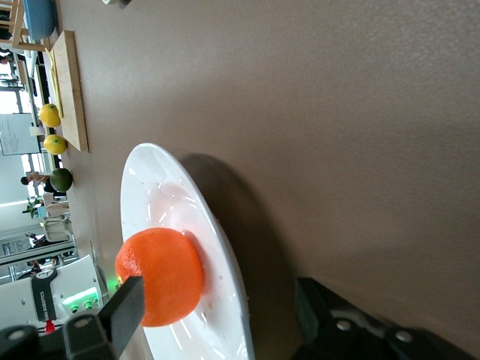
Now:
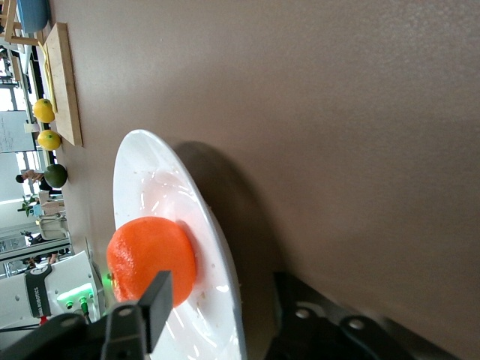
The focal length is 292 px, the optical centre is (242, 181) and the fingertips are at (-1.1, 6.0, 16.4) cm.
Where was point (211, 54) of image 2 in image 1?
[220, 70]
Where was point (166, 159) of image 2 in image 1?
[173, 171]
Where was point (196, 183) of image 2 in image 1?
[204, 196]
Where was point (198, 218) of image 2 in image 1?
[206, 230]
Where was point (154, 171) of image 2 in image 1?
[161, 182]
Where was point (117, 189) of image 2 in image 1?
[124, 199]
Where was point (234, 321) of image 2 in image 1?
[242, 334]
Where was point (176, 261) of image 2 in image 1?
[184, 273]
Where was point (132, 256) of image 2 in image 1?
[141, 269]
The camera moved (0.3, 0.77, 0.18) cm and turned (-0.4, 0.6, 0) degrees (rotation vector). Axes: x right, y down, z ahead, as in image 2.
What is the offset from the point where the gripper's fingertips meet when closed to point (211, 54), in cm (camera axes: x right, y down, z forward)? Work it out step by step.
Match in image 1: (220, 70)
Lens distortion: small
Corrected for the turn = (220, 70) rotated by (0.4, -0.6, 0) degrees = (217, 68)
Disparity in y = 68 − 54 = 14 px
Pixels from centre = 68 − 181 = -113 px
Depth = (focal length × move down − pixels from centre × move ahead) ÷ disparity = (292 × 0.77 − (-113) × 0.18) ÷ 14 = (224.84 − (-20.34)) ÷ 14 = 245.18 ÷ 14 = 17.5 cm
Right of the camera = (x − centre x) × depth ÷ focal length = (211 − 242) × 17.5 ÷ 292 = -1.9 cm
Down from the camera = (y − centre y) × depth ÷ focal length = (54 − 181) × 17.5 ÷ 292 = -7.6 cm
Offset = (right, down, depth) − fingertips = (-1.9, -7.6, 17.5) − (-1.1, 6.0, 16.4) = (-0.8, -13.6, 1.1) cm
Would closing now pinch that exact spot? no
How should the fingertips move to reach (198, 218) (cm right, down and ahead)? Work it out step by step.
Match in image 1: (206, 230)
Lens distortion: small
Corrected for the turn = (206, 230) rotated by (0.4, -0.6, 0) degrees = (203, 228)
Disparity in y = 228 − 218 = 10 px
Pixels from centre = 228 − 181 = 47 px
Depth = (focal length × move down − pixels from centre × move ahead) ÷ disparity = (292 × 0.77 − 47 × 0.18) ÷ 10 = (224.84 − 8.46) ÷ 10 = 216.38 ÷ 10 = 21.6 cm
Right of the camera = (x − centre x) × depth ÷ focal length = (198 − 242) × 21.6 ÷ 292 = -3.3 cm
Down from the camera = (y − centre y) × depth ÷ focal length = (218 − 181) × 21.6 ÷ 292 = 2.7 cm
Offset = (right, down, depth) − fingertips = (-3.3, 2.7, 21.6) − (-1.1, 6.0, 16.4) = (-2.2, -3.3, 5.2) cm
Would closing now pinch that exact spot? no
